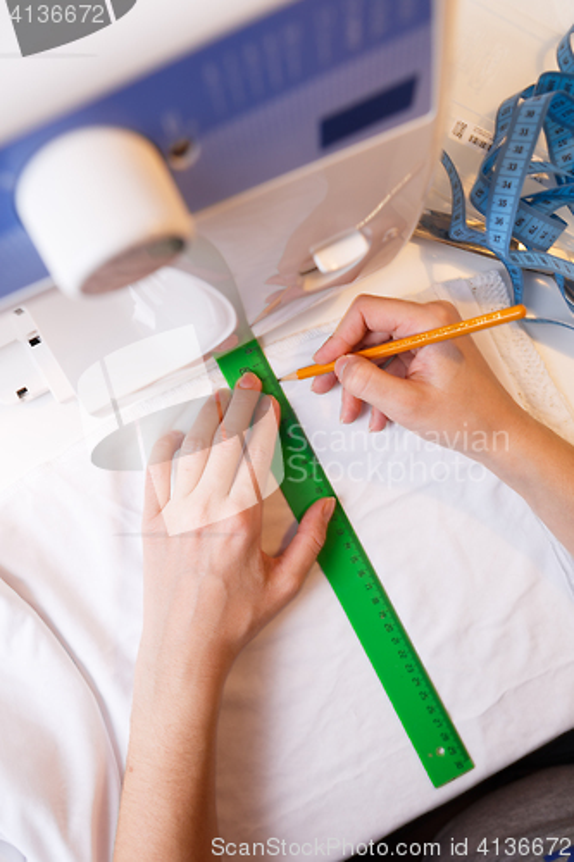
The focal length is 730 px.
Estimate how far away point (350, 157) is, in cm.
32.9
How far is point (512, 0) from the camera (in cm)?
53.8
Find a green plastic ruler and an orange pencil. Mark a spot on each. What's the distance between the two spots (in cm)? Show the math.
Green plastic ruler: at (359, 588), depth ≈ 48.3 cm
Orange pencil: at (421, 340), depth ≈ 45.9 cm
Offset across the image ≈ 16.5 cm
Depth offset = 48.3 - 45.9 = 2.4 cm
Distance = √(offset across the image² + depth offset²) = √(16.5² + 2.4²) = 16.7 cm
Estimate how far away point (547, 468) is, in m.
0.481
